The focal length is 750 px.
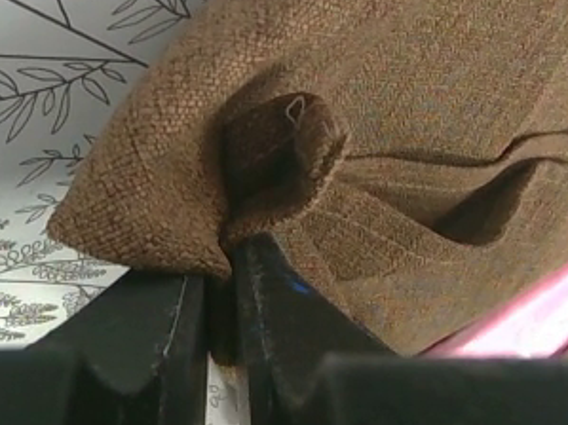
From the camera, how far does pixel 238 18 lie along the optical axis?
0.394ft

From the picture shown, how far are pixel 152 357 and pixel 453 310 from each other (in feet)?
0.70

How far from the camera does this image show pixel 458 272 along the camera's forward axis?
0.25 meters

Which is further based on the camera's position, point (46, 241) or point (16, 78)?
point (46, 241)

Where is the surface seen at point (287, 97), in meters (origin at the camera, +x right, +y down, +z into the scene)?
(0.001, -0.023, 0.147)

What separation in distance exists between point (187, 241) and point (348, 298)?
111mm

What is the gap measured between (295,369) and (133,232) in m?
0.05

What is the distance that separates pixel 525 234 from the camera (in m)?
0.27

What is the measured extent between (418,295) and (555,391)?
0.21m

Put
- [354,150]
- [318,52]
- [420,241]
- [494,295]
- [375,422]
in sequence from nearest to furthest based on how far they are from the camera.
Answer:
[375,422]
[318,52]
[354,150]
[420,241]
[494,295]

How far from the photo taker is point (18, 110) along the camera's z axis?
0.12 metres

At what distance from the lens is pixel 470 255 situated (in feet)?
0.79

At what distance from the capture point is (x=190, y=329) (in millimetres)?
100

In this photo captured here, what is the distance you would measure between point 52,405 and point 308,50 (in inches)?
4.12

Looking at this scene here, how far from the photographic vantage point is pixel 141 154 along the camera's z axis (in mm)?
116

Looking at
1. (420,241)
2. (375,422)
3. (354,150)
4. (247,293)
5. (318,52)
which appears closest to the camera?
(375,422)

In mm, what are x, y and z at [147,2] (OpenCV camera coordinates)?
(-23, -35, 120)

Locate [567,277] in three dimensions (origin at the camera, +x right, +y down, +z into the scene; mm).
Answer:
(133, 30, 367)

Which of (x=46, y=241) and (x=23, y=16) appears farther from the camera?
(x=46, y=241)

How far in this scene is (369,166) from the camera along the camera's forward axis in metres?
0.19

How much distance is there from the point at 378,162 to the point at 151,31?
83mm

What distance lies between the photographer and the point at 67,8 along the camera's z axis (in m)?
0.11

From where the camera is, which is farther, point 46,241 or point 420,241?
point 420,241
